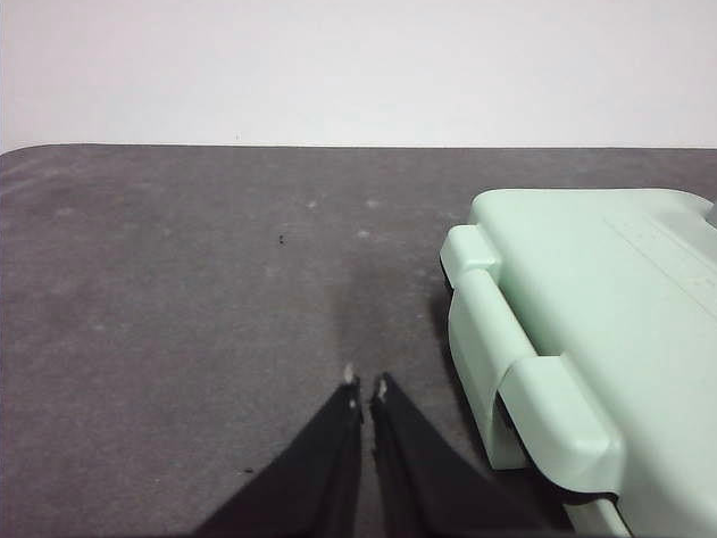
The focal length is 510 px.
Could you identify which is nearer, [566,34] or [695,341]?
[695,341]

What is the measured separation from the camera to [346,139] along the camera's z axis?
27.56 inches

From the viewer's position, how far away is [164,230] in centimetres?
46.8

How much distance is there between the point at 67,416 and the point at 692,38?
2.672ft

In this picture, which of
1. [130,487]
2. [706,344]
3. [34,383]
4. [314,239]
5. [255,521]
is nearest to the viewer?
[255,521]

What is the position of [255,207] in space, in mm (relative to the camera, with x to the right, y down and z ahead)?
(-103, -61, 518)

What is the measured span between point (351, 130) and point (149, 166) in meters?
0.259

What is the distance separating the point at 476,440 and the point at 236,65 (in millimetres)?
542

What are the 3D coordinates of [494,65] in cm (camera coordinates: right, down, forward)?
(17.7, -26.5, 67.0)

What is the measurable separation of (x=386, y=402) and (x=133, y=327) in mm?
290

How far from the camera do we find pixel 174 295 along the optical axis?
38.0 centimetres

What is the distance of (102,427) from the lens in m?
0.275

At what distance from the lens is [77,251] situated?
0.428 meters

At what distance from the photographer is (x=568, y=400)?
0.619ft

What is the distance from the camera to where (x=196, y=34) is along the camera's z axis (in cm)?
61.7

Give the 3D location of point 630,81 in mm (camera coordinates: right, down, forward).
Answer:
(369, -255, 698)

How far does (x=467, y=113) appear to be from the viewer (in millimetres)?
700

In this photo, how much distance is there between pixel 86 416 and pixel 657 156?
0.740 m

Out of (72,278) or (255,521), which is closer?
(255,521)

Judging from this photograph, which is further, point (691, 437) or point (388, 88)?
point (388, 88)

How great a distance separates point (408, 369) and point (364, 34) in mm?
472

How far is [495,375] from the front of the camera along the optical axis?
0.223 metres

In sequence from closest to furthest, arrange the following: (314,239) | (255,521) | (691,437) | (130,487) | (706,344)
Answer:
(255,521), (691,437), (706,344), (130,487), (314,239)
